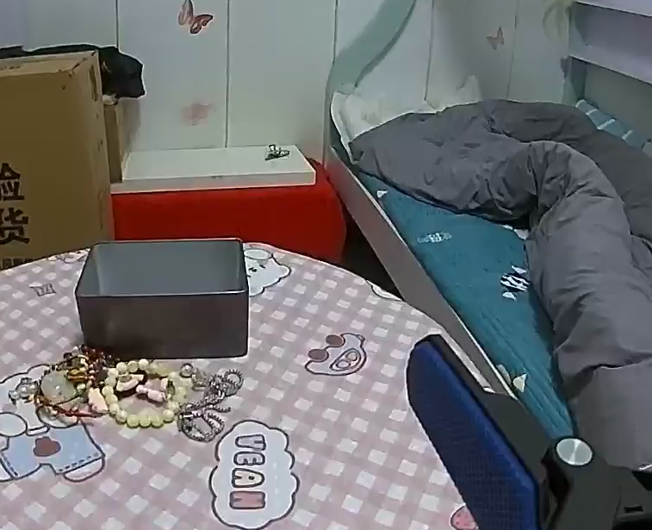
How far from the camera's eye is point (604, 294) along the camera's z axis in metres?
0.812

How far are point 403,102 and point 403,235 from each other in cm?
84.8

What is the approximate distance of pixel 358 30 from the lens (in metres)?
1.859

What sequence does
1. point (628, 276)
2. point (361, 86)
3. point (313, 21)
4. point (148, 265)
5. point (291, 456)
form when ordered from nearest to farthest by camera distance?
point (291, 456) < point (148, 265) < point (628, 276) < point (313, 21) < point (361, 86)

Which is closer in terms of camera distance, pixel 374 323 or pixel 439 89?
pixel 374 323

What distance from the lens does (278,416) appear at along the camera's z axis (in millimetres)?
403

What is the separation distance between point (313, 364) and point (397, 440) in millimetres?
108

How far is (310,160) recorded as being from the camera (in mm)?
2008

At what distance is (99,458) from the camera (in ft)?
1.115

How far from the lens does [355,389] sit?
438 mm

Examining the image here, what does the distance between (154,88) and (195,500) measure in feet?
5.684

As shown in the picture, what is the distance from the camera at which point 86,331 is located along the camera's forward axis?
1.365 ft

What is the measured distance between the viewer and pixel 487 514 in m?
0.083

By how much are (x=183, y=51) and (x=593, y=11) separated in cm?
175.4

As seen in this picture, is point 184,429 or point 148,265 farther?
point 148,265

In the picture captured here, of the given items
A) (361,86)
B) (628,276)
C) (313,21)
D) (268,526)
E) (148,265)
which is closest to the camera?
(268,526)

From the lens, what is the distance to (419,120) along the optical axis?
1.797m

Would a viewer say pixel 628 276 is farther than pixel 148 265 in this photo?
Yes

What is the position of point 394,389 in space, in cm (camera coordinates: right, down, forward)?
(6.0, 10.4, 44.2)

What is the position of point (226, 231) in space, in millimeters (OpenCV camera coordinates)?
(-326, -110, 1720)

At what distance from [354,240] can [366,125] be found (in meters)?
0.444

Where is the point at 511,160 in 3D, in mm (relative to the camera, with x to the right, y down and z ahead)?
(505, -257, 1348)

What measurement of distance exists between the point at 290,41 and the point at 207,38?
0.307 metres
